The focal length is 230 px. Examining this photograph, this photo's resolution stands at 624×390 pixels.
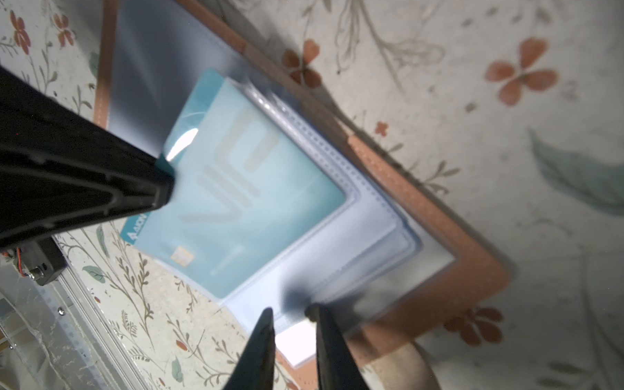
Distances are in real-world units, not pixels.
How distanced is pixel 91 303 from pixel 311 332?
0.23 meters

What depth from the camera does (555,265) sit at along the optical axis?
2.59 inches

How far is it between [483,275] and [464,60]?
5.6 centimetres

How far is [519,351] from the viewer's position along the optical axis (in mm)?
76

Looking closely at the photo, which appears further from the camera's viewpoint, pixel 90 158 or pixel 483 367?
pixel 483 367

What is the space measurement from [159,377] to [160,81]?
8.85 inches

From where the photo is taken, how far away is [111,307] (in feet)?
0.62

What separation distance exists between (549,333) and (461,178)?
0.162 ft

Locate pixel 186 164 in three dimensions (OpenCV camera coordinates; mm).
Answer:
(-44, -10, 78)

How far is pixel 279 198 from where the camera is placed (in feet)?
0.25

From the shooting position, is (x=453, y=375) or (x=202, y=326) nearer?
(x=453, y=375)

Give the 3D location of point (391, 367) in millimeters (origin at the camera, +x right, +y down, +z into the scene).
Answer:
(30, 61, 91)

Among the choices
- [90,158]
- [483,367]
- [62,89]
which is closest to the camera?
[90,158]

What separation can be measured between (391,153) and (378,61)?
24 millimetres

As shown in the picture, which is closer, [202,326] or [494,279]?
[494,279]

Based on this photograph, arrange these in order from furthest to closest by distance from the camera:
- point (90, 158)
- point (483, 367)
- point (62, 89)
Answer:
point (62, 89), point (483, 367), point (90, 158)

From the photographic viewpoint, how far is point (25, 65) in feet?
0.42

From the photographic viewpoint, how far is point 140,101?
3.81 inches

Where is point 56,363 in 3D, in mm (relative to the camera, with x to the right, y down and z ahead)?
(-376, 231, 322)

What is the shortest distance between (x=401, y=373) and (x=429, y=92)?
0.09m

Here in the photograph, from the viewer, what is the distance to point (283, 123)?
0.233ft

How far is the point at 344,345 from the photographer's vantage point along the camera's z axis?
7.3cm

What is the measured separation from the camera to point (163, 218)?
0.09m
